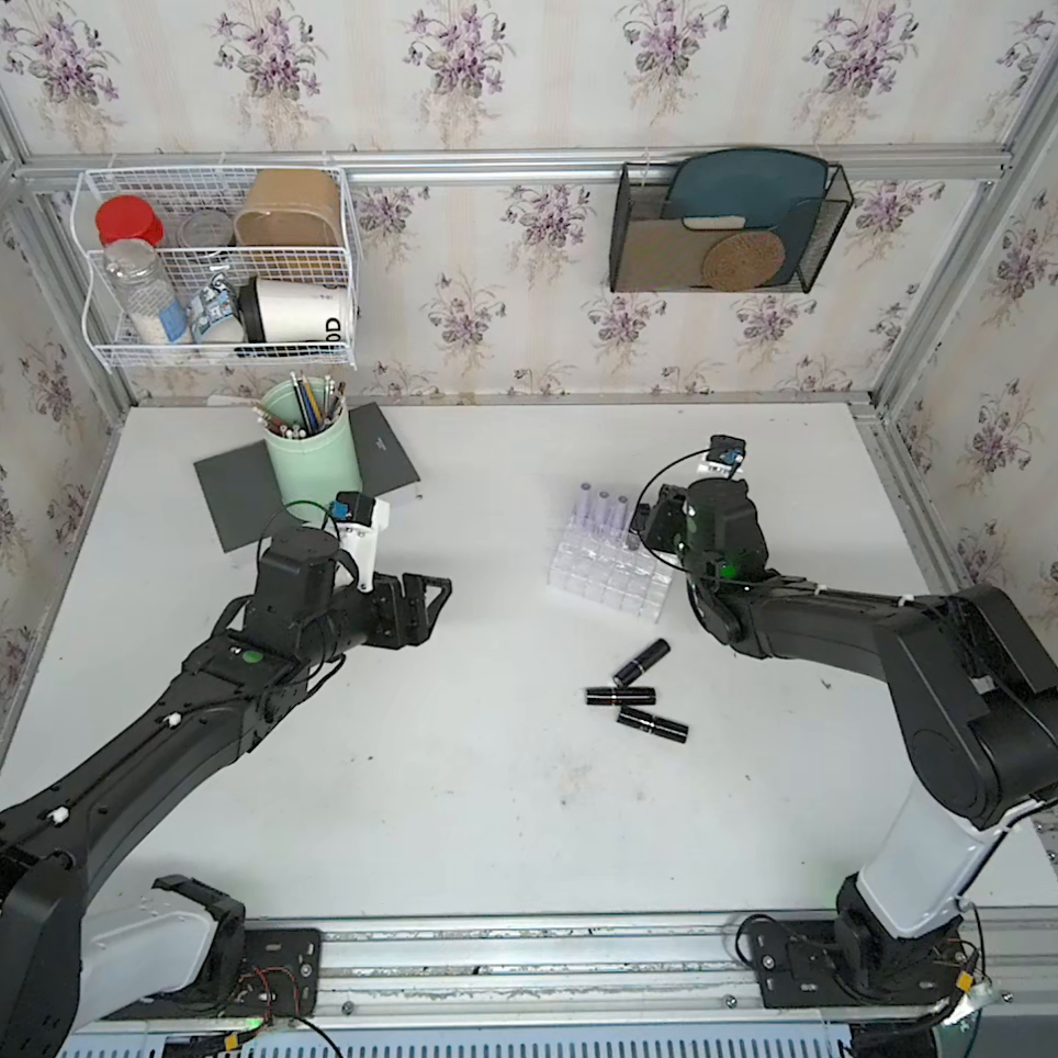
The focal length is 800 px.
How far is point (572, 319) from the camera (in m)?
1.173
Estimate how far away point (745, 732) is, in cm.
89.0
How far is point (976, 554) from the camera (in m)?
1.085
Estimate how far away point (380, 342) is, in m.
1.196
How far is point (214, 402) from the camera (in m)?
1.238
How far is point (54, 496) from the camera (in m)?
1.092
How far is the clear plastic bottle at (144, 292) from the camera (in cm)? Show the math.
True size ≈ 12.4 cm
Edge pixels: (121, 240), (166, 343)
Size in pixels = √((166 - 121)² + (343 - 240)²) = 112 px
Depth = focal length × true size / size in pixels = 800 × 12.4 / 112 = 88.6 cm
